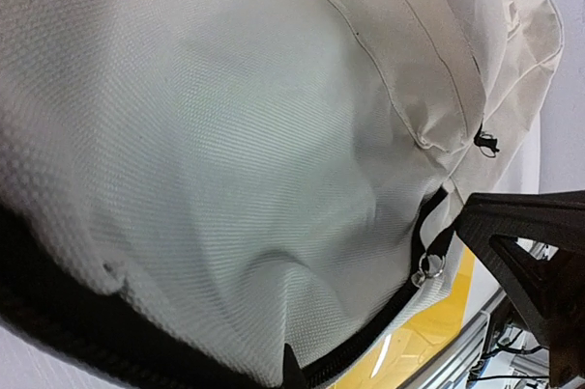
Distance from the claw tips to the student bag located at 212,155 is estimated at seven centimetres.
